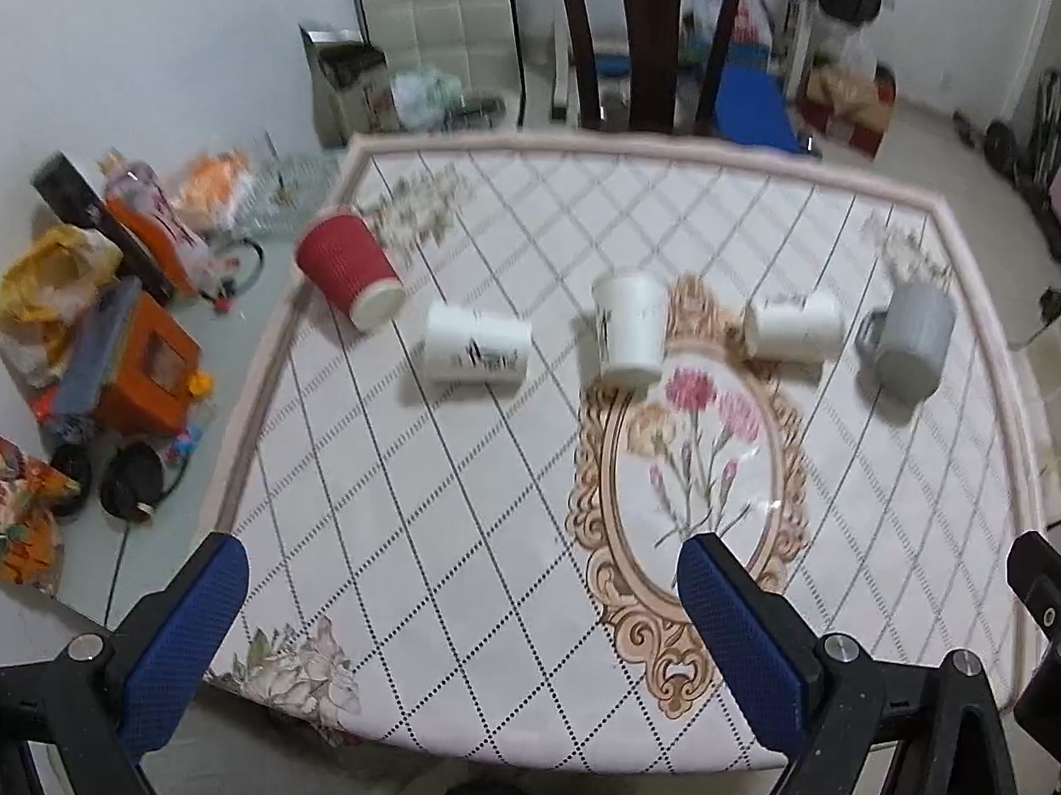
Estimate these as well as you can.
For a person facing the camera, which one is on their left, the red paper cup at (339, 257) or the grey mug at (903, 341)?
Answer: the grey mug
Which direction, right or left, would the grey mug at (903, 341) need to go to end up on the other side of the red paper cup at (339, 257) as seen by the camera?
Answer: left
